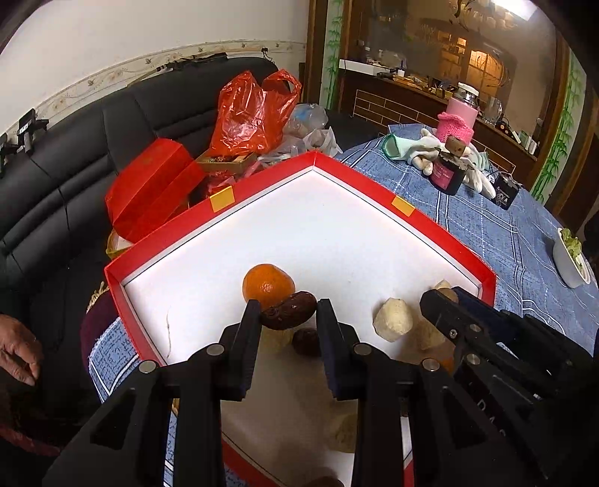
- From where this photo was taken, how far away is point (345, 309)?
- 16.7 cm
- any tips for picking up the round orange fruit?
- Grip it gently around the middle so it doesn't get squashed or roll away.
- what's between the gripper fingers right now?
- a dark brown, date-like dried fruit
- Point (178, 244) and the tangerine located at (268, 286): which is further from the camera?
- Point (178, 244)
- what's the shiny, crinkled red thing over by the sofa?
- a plastic bag
